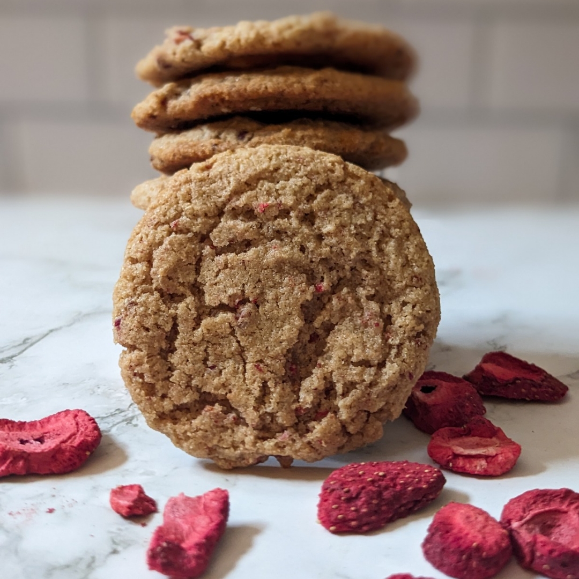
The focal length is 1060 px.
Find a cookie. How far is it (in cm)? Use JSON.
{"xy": [273, 306], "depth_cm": 23.6}
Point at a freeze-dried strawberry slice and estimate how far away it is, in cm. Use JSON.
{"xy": [376, 494], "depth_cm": 21.7}
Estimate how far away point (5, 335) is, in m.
0.32
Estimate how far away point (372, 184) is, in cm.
23.8
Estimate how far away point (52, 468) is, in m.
0.23
